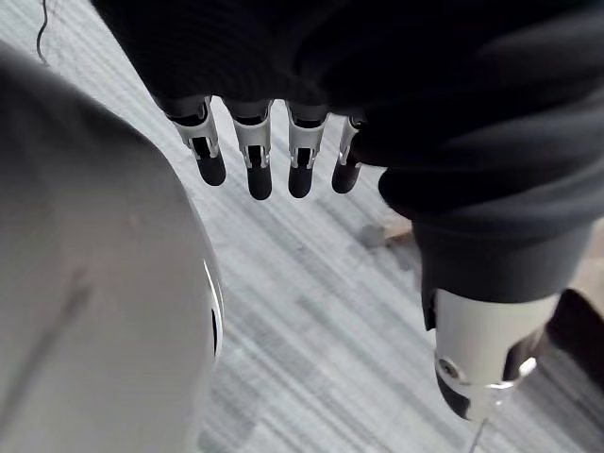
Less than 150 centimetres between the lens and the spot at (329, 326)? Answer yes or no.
Yes
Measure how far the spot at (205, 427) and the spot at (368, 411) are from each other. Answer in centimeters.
31.7
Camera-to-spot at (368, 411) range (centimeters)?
58.3
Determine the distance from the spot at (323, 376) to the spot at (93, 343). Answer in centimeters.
51.9
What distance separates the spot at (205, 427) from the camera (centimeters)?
52.8
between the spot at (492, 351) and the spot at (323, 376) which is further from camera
spot at (323, 376)
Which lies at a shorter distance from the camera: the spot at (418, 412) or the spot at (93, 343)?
spot at (93, 343)
